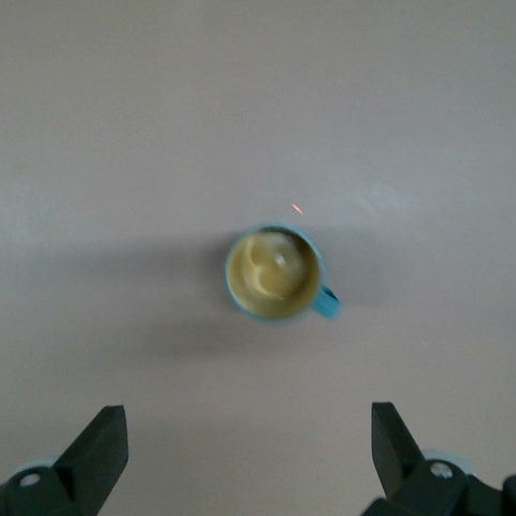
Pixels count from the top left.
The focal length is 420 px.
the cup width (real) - 9.6 cm.
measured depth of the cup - 41.9 cm.
